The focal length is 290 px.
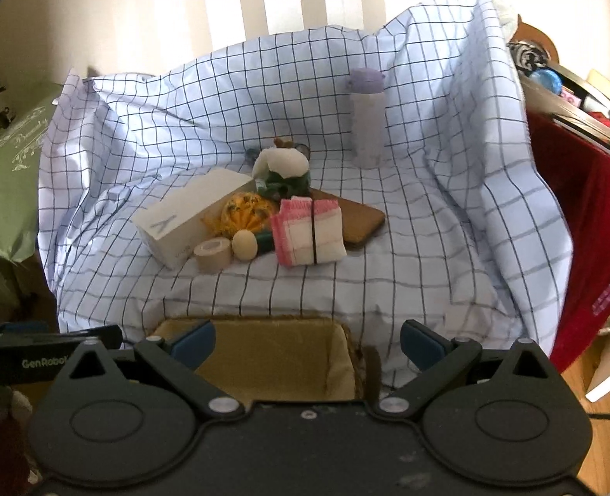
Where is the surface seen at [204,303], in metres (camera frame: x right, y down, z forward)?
(-0.117, 0.064, 0.322)

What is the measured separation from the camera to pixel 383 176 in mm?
484

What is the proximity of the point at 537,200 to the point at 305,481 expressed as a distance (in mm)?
328

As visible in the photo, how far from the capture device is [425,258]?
32.8cm

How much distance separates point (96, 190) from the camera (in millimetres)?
478

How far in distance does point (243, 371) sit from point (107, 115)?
2.050ft

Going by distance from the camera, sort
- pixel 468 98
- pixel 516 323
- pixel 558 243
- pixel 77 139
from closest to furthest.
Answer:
pixel 558 243 → pixel 516 323 → pixel 468 98 → pixel 77 139

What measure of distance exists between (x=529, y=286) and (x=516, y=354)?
24.1 centimetres

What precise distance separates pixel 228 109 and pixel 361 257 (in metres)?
0.425

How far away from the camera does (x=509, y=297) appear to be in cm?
26.1

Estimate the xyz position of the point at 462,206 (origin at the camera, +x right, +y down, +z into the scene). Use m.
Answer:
(0.221, -0.059, 0.366)

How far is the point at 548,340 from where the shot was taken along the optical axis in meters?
0.226

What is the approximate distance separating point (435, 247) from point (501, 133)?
6.57 inches

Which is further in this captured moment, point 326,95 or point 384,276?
point 326,95

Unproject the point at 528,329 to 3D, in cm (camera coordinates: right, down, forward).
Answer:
(24.1, 8.7, 23.6)

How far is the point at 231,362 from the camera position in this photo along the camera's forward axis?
1.040 feet

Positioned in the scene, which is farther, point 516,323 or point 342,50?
point 342,50

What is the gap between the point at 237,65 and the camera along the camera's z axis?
1.602ft

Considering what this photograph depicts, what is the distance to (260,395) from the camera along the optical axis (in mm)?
310

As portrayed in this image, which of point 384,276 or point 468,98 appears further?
point 468,98

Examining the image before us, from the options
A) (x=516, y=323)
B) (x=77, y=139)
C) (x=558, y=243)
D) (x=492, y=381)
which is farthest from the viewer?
(x=77, y=139)

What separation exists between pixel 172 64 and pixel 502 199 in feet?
2.272

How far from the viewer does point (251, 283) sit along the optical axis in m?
0.330
